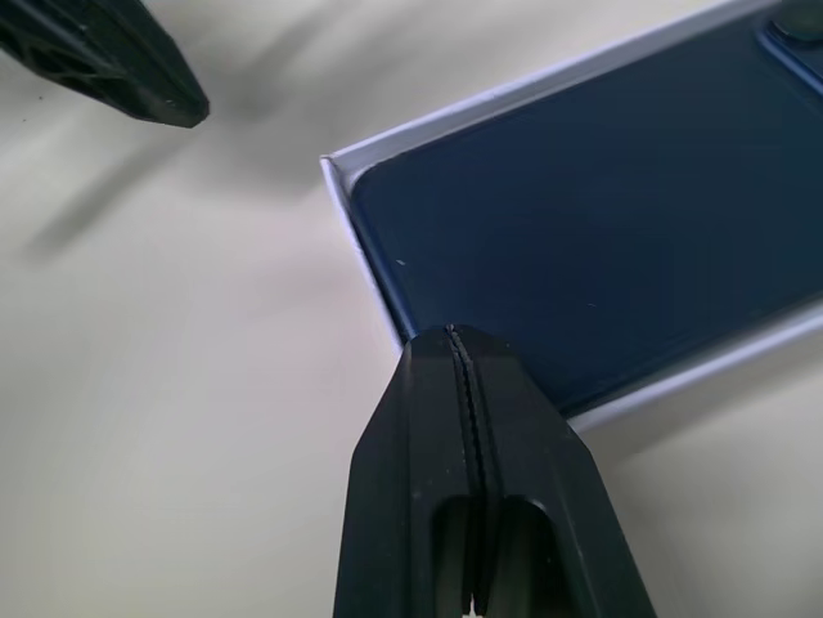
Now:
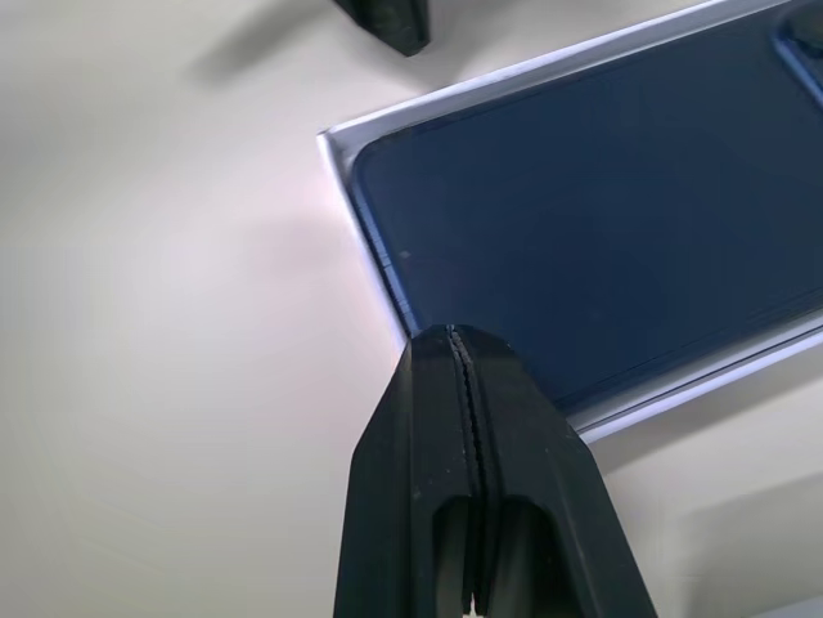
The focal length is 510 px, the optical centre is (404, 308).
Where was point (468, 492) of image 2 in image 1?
on the gripper
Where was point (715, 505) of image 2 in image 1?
out of view
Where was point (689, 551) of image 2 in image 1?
out of view
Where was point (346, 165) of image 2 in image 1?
moved
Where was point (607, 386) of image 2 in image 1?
moved
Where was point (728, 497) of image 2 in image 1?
out of view
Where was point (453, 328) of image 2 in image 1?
on the gripper
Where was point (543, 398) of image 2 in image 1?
on the gripper
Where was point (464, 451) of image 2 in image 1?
on the gripper
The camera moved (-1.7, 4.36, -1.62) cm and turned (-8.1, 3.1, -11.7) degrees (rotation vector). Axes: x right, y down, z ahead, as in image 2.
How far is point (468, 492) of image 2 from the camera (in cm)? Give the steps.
In image 1: it moves with the camera, so can't triangulate
Depth by eye ≈ 5.9 cm
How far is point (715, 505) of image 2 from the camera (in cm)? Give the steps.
In image 1: out of view, so can't triangulate
Depth by eye ≈ 11.4 cm
